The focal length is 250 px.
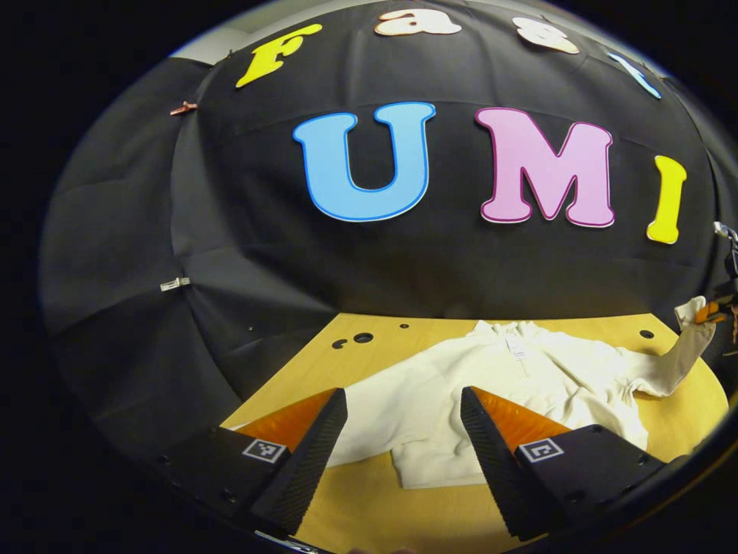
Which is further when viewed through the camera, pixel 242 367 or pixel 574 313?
pixel 242 367

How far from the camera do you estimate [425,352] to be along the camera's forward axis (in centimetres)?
51.6

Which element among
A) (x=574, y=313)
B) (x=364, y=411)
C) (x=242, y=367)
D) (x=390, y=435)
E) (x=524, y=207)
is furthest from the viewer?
(x=242, y=367)

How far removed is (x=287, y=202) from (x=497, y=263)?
564 millimetres

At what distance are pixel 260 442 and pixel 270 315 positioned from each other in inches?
29.15

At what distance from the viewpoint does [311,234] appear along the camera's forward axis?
2.091 ft

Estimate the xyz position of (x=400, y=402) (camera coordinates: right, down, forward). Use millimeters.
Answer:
(49, 252, 380)

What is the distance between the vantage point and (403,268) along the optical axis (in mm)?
613

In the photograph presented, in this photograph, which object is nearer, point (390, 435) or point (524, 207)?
point (390, 435)

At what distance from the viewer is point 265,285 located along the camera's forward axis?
73.9 centimetres

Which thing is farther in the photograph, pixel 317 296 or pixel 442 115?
pixel 317 296

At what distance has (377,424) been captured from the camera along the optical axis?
33.7 centimetres

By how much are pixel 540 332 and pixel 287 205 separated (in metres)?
0.76

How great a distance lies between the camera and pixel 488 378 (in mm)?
396

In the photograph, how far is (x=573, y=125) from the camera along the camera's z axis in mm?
294

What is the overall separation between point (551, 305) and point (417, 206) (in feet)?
1.50

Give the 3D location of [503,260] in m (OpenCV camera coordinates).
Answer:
(0.314, -0.046, 0.512)

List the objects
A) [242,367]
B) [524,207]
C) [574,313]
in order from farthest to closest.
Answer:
[242,367] > [574,313] > [524,207]

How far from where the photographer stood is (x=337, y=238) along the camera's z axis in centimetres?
62.3

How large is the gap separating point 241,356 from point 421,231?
0.71m

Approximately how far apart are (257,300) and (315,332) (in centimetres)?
23.0

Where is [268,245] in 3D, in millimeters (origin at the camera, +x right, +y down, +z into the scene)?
(-301, -107, 686)

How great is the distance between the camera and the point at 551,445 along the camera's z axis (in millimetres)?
53
